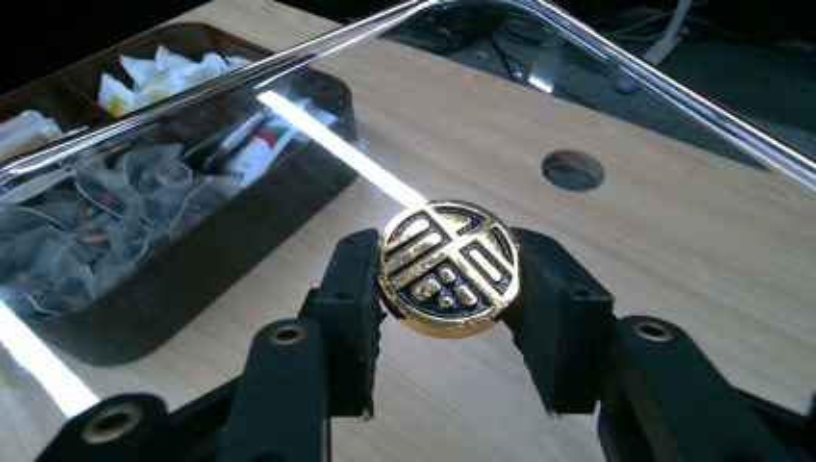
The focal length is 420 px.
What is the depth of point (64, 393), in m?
0.246
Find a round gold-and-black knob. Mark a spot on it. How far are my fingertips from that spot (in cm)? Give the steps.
Where the fingertips would meet: pixel (440, 255), depth ≈ 11.2 cm
Round gold-and-black knob: pixel (449, 264), depth ≈ 9.1 cm
Ahead = object depth - fingertip depth = 9.1 - 11.2 = -2.1 cm
Right of the fingertips ≈ 0.0 cm
Down from the fingertips ≈ 0.1 cm
Straight-line distance = √(ahead² + right² + down²) = √((-2.1)² + 0.0² + 0.1²) = 2.1 cm
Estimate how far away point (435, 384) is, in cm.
23.9
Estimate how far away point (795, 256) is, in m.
0.280
